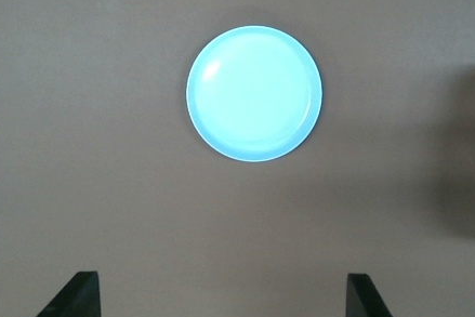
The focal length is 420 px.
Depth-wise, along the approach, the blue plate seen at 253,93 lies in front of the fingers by 43.4 cm.
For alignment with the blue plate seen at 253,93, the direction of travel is right.
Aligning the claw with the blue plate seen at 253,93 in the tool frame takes 1.6 cm to the right and 8.8 cm up.
